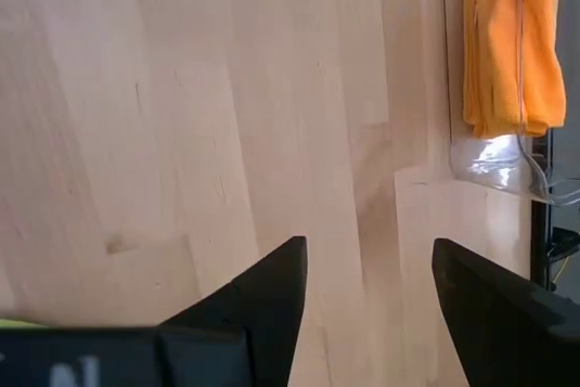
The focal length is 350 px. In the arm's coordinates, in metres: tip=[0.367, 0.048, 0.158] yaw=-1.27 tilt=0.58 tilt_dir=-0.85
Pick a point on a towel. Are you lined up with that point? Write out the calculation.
Towel: at (497, 112)
Spot straight below the gripper: (235, 191)
Error right in the picture ≈ 0.226 m
Error up in the picture ≈ 0.064 m
Picture right, in the arm's axes = (cos(yaw), sin(yaw)) = (cos(-1.27), sin(-1.27)) = (0.296, -0.955)
Picture up, in the arm's axes = (-sin(yaw), cos(yaw)) = (0.955, 0.296)
Move = error right × picture right + error up × picture up = 0.226 × (0.296, -0.955) + 0.064 × (0.955, 0.296) = (0.128, -0.197) m
Goal = tip + move = (0.367, 0.048) + (0.128, -0.197) = (0.495, -0.149) m
Distance to move = √(0.128² + (-0.197)²) = 0.235 m
Lined up (within 0.02 m)? 0.235 ≥ 0.02, so no
